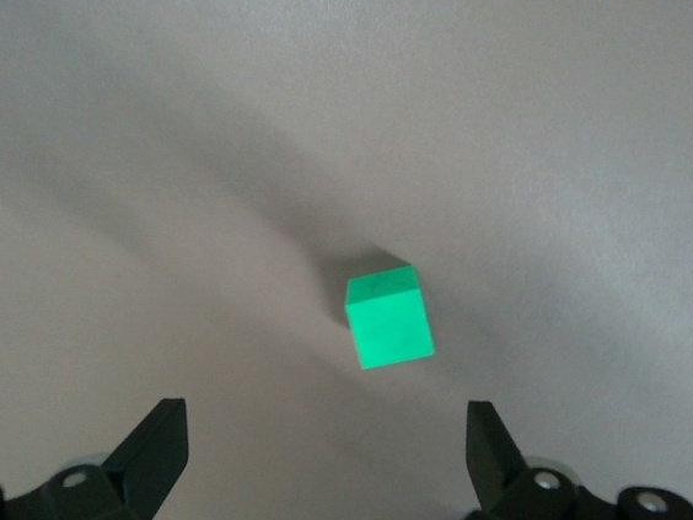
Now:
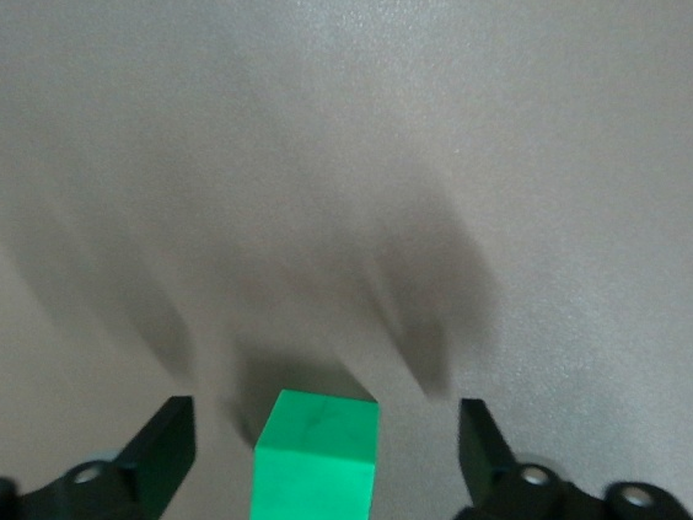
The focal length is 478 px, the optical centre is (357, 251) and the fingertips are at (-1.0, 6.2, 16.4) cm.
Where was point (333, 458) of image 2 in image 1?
[393, 294]
